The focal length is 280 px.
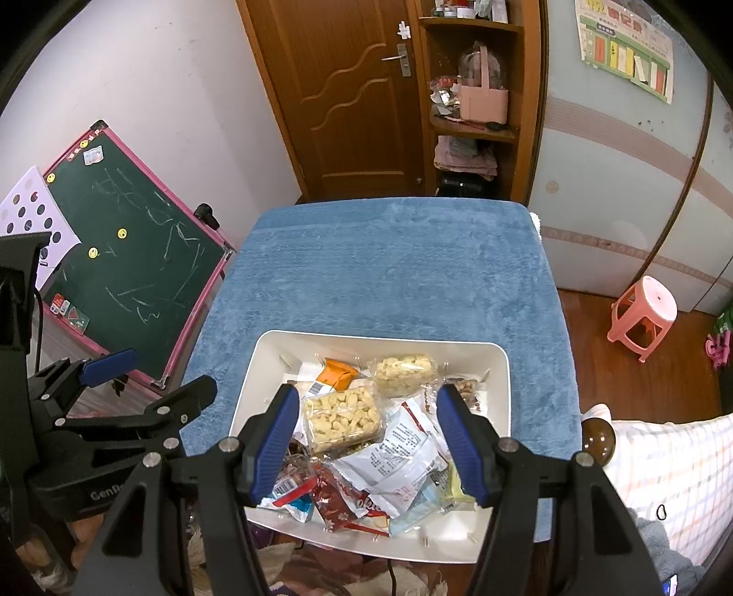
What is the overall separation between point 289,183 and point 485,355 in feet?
5.662

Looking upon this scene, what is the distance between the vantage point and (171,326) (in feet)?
2.171

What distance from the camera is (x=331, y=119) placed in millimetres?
1311

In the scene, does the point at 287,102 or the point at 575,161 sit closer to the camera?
the point at 575,161

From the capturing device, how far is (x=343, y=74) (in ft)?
3.456

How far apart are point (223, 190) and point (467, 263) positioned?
3.843ft

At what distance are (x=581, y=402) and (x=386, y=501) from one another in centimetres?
108.5

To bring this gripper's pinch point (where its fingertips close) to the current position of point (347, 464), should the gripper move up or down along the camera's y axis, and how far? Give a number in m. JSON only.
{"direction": "down", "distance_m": 0.115}

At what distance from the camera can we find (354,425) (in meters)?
0.298

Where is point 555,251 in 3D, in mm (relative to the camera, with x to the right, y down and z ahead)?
(814, -280, 993)

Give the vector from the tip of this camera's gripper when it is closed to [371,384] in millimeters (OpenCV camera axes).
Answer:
(5, 57, 244)

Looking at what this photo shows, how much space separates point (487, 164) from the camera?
3.314ft

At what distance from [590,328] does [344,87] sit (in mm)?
1744

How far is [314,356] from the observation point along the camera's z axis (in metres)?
0.395

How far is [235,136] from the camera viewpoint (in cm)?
106.5

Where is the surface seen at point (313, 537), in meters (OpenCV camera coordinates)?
(-0.056, 0.233, 0.223)

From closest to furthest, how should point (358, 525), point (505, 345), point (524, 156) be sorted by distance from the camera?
point (358, 525), point (505, 345), point (524, 156)

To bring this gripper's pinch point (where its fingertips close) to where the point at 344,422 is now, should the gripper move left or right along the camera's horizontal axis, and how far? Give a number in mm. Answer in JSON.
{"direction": "left", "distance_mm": 26}

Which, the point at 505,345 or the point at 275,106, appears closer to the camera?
the point at 505,345

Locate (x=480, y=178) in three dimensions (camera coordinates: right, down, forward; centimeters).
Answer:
(50.8, -61.7, 107.7)

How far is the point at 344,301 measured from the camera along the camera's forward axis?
0.474 m

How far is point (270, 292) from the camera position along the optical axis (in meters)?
0.516

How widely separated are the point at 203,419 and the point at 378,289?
0.377m

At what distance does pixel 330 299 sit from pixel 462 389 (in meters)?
0.264

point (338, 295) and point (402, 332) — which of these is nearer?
point (402, 332)

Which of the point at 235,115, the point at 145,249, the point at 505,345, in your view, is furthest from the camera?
the point at 235,115

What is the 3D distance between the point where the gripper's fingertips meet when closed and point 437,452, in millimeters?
190
